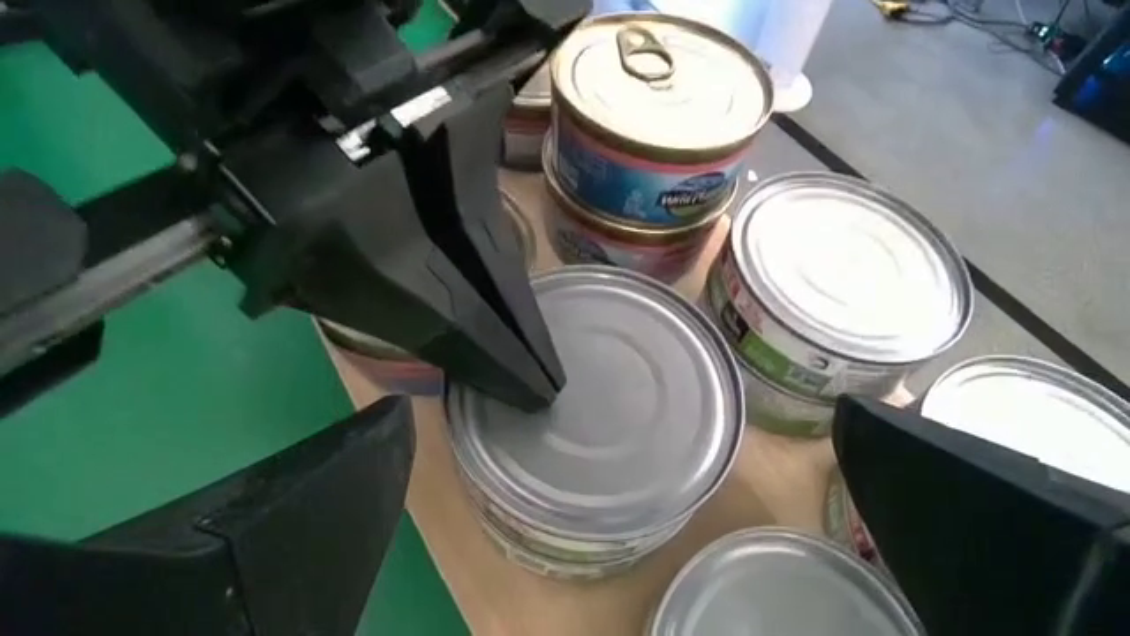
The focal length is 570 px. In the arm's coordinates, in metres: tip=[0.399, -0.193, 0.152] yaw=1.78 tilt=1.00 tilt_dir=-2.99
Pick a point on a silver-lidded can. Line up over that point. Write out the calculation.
Silver-lidded can: pixel (601, 416)
Where the gripper would land: (598, 497)
Gap right in the image ≈ 0.001 m
Gap up in the image ≈ 0.023 m
Image right, in the arm's axes = (cos(yaw), sin(yaw)) = (cos(1.78), sin(1.78)) = (-0.208, 0.978)
Image up, in the arm's axes = (-sin(yaw), cos(yaw)) = (-0.978, -0.208)
Move = gap right × image right + gap up × image up = 0.001 × (-0.208, 0.978) + 0.023 × (-0.978, -0.208) = (-0.023, -0.004) m
Goal = tip + move = (0.399, -0.193) + (-0.023, -0.004) = (0.376, -0.197) m
Distance to move = √((-0.023)² + (-0.004)²) = 0.023 m
Lined up before moving (within 0.02 m)? 0.023 ≥ 0.02, so no
